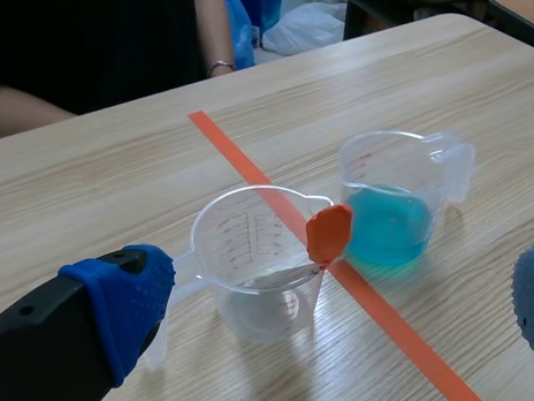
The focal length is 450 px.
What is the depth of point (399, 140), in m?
0.388
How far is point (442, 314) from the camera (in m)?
0.367
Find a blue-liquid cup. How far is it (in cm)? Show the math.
Pixel: (402, 175)
Edges: (407, 133), (407, 262)
Span in the image = 262 − 133 = 129 px
Actual span ≈ 11.0 cm
Depth = focal length × actual span / span in the image = 450 × 11.0 / 129 = 38.4 cm
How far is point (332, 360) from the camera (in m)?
0.335
